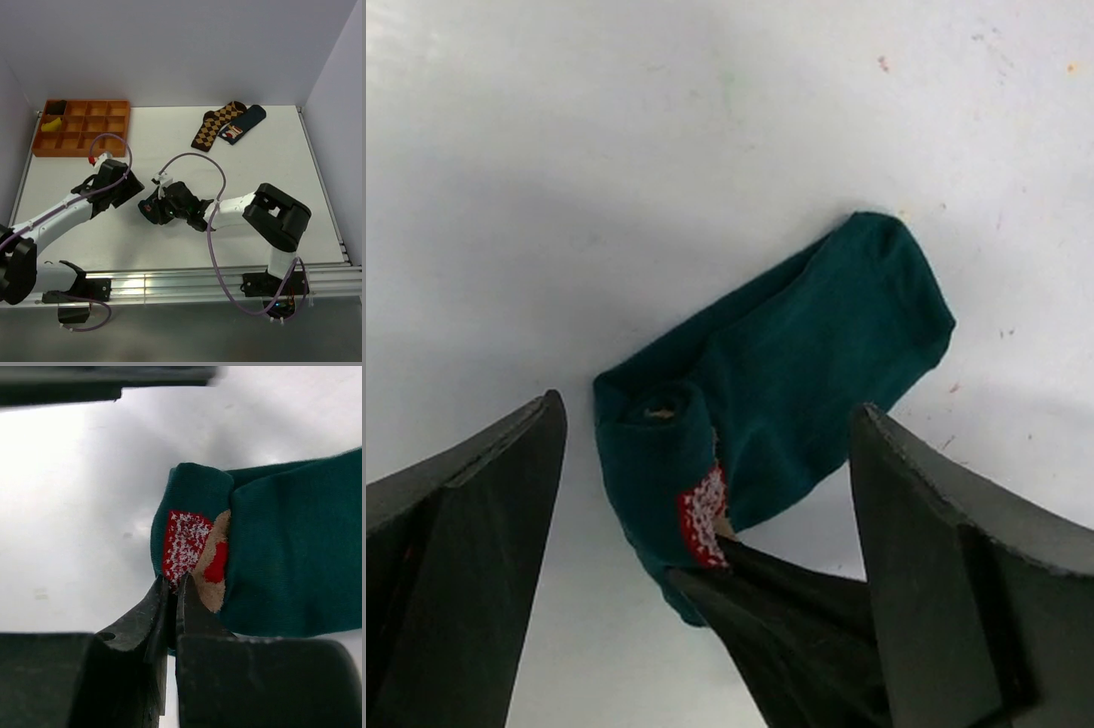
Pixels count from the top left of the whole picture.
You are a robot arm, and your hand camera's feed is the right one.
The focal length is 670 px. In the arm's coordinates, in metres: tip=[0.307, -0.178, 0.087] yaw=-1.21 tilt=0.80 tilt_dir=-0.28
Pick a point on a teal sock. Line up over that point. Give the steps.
Teal sock: pixel (810, 342)
Going straight down, the gripper lands at: (590, 334)
Gap right in the image ~ 0.085 m
Gap up in the image ~ -0.014 m
Image right, in the arm's axes = (cos(yaw), sin(yaw)) = (cos(-1.21), sin(-1.21)) = (0.353, -0.936)
Image up, in the arm's axes = (-sin(yaw), cos(yaw)) = (0.936, 0.353)
Move = gap right * image right + gap up * image up = 0.085 * (0.353, -0.936) + (-0.014) * (0.936, 0.353) = (0.017, -0.085) m
Goal = tip + move = (0.307, -0.178) + (0.017, -0.085) = (0.324, -0.263) m
Distance to move = sqrt(0.017**2 + (-0.085)**2) = 0.087 m
Already lined up (within 0.02 m)? 0.087 >= 0.02, so no
